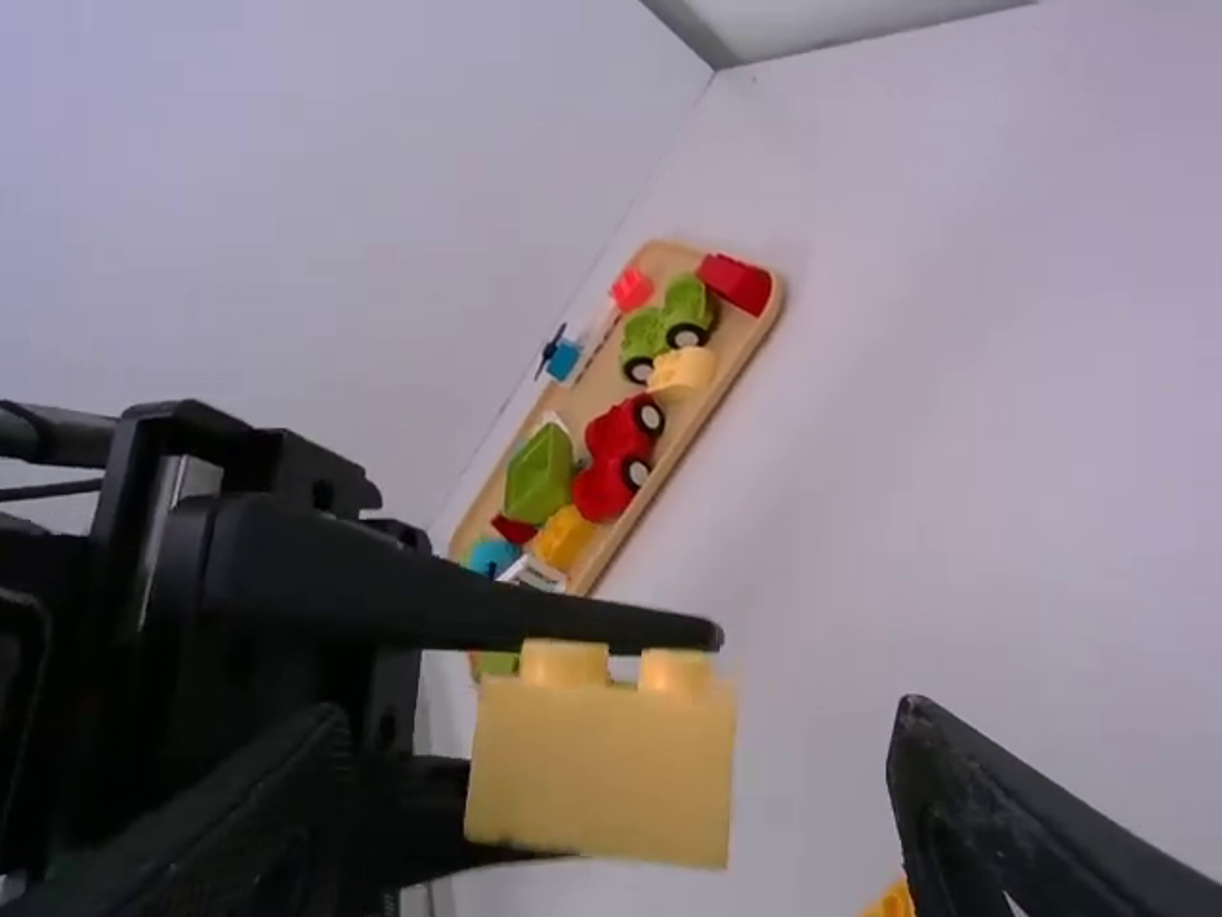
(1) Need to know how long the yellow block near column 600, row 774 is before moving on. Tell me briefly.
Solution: 32 millimeters, roughly.
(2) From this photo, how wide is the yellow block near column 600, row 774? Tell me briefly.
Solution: Somewhere near 21 millimeters.
